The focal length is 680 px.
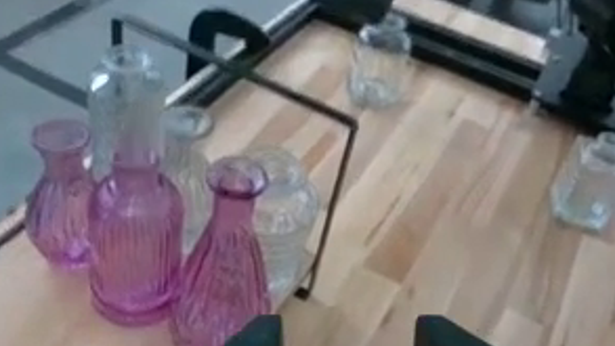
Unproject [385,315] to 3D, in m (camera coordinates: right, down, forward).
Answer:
(0.065, 0.120, 0.564)

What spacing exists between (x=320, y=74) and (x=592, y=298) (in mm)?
404

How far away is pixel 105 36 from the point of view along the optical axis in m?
2.43

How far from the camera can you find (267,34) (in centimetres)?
83.1

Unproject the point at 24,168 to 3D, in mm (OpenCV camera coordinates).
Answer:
(-779, -10, 1856)

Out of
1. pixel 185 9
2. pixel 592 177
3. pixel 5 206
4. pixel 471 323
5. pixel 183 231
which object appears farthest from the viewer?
pixel 185 9

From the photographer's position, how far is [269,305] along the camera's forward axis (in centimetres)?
45.5

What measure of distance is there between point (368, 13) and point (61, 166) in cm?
29.6

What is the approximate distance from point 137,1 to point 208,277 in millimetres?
2430

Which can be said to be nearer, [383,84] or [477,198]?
[477,198]

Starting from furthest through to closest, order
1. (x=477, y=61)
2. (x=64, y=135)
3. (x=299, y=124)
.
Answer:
(x=477, y=61), (x=299, y=124), (x=64, y=135)

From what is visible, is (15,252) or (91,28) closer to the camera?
(15,252)

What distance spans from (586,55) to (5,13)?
2176 mm

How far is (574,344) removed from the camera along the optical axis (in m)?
0.57

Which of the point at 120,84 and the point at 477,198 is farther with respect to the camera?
the point at 477,198

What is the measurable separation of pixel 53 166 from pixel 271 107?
0.36 m

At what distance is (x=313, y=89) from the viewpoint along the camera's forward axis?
81.1 cm

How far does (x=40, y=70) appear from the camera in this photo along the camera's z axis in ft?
7.29

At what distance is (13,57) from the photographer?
224.6 cm

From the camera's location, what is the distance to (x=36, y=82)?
216.7 cm

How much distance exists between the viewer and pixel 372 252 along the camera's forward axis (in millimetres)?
619

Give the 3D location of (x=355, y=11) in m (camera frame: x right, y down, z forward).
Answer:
(0.041, -0.138, 0.598)

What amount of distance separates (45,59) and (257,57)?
166.9 cm
